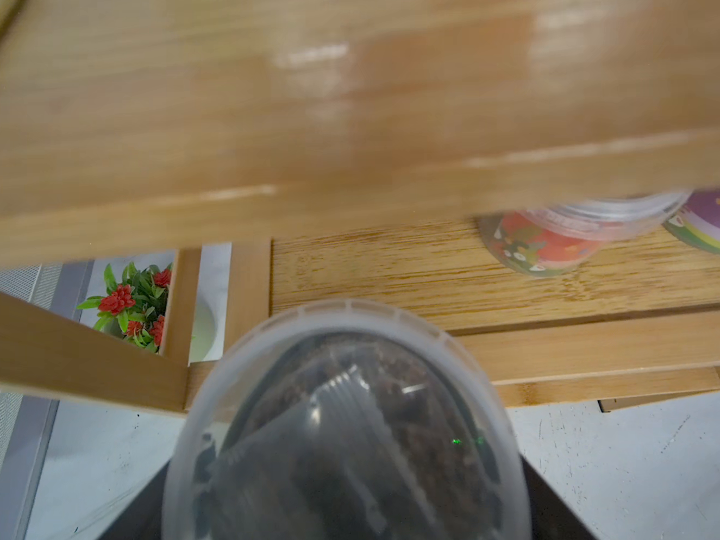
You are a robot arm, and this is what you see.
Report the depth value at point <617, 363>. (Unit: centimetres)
That's 15.7 centimetres.

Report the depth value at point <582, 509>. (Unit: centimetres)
About 40.7 centimetres.

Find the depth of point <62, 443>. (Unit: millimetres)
About 479 millimetres from the camera.

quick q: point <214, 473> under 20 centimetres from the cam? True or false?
true

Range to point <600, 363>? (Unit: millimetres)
Depth: 158 millimetres.

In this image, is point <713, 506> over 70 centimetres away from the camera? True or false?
false

